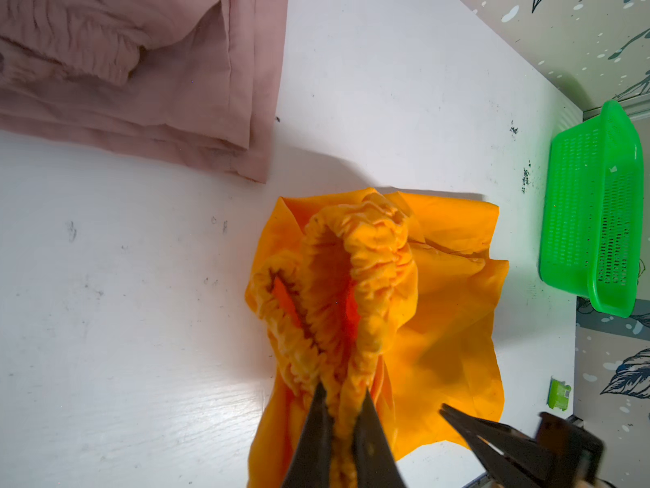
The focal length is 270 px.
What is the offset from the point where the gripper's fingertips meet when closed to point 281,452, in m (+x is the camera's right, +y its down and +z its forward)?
(-0.021, 0.025, 0.011)

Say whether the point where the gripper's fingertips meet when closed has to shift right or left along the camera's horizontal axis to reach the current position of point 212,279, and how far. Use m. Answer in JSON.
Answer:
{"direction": "left", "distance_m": 0.100}

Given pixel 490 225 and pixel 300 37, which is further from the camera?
pixel 490 225

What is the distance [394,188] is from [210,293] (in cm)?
23.7

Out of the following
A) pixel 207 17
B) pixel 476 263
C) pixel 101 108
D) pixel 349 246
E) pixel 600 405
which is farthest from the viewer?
pixel 600 405

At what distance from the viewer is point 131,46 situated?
184 mm

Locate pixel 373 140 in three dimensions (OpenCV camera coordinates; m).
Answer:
(0.059, -0.117, 0.325)

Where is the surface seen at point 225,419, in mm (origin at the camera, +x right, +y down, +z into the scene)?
(-87, 144, 250)

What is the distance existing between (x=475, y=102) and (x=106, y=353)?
539mm

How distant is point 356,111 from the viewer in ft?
1.02

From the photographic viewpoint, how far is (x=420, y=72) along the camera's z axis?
0.36 metres

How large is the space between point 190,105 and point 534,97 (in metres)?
0.63

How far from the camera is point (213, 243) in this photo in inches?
9.51

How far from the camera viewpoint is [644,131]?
0.60 meters

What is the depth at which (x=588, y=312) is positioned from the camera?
66.8 centimetres

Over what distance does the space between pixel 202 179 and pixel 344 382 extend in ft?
0.69

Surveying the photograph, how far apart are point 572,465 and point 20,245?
0.41 meters

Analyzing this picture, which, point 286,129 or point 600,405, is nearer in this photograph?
point 286,129

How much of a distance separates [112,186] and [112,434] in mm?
169

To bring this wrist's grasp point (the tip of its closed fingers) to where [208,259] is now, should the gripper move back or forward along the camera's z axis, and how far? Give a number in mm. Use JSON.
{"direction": "forward", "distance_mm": 144}

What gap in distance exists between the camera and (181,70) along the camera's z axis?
214 millimetres

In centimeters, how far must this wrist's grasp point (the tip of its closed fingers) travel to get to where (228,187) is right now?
20.0

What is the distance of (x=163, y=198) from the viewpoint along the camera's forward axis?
0.22 meters

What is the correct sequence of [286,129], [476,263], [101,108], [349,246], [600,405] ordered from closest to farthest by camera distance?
1. [349,246]
2. [101,108]
3. [286,129]
4. [476,263]
5. [600,405]

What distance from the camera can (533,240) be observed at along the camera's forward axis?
527 millimetres

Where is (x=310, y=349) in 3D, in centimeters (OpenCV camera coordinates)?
(-0.5, 3.3, 9.3)
